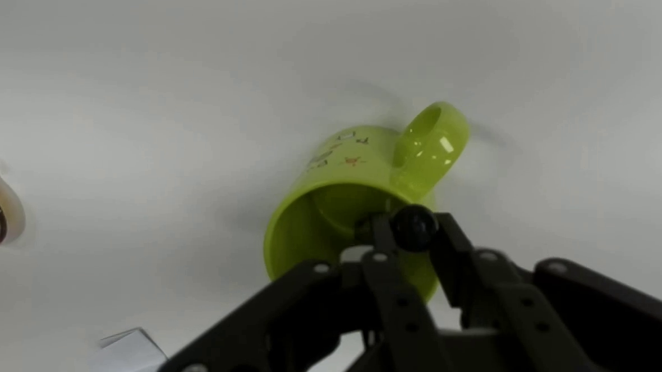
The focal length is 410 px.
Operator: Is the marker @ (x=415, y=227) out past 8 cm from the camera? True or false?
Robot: True
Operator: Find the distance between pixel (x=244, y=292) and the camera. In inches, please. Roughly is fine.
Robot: 13 in
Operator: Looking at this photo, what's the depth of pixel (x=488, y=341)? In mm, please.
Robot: 93 mm
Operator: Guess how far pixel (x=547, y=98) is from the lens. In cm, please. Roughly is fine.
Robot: 24 cm
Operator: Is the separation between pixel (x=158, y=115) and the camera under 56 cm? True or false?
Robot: True
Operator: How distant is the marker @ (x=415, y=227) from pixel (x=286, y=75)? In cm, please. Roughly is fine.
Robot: 15 cm
